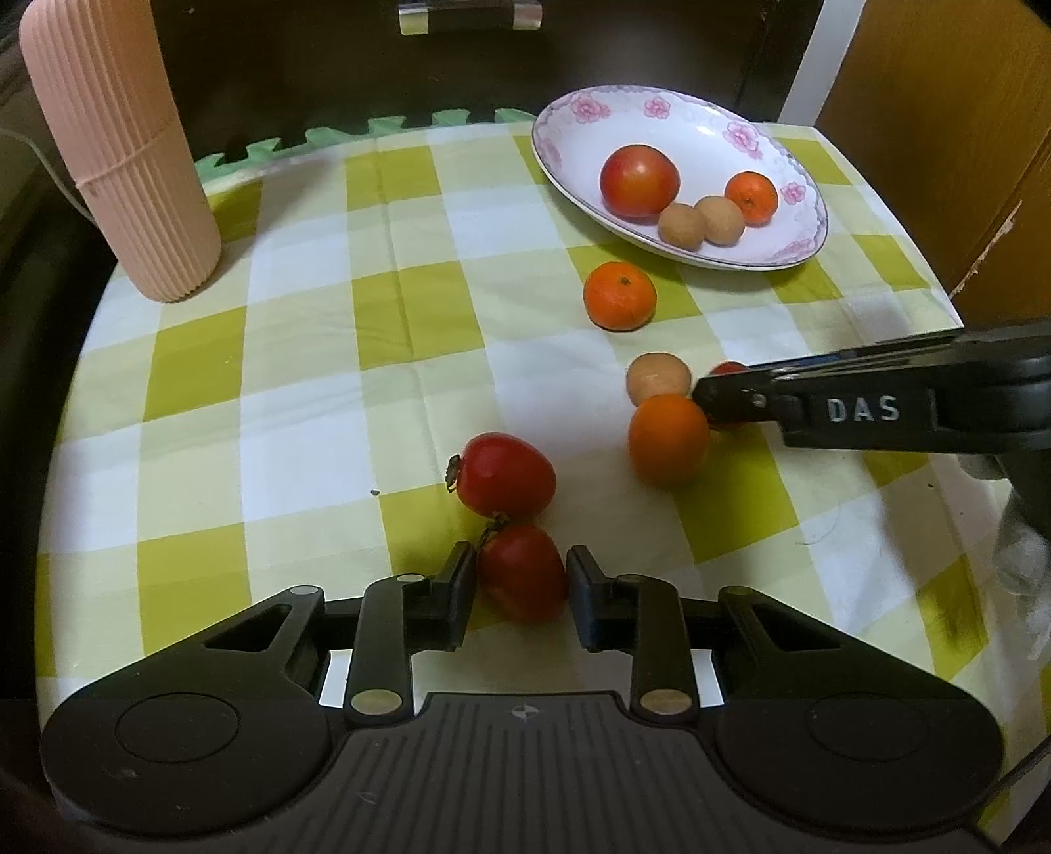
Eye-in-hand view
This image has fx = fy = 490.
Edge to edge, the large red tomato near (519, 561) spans 33 mm.
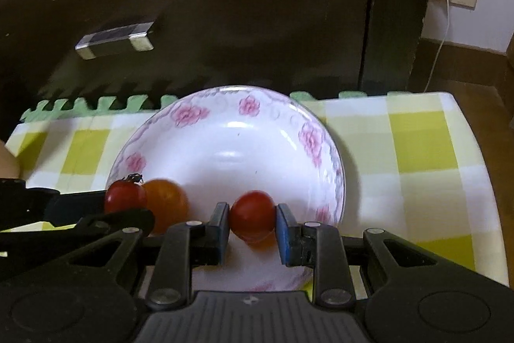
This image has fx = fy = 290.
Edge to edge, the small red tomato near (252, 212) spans 25 mm.
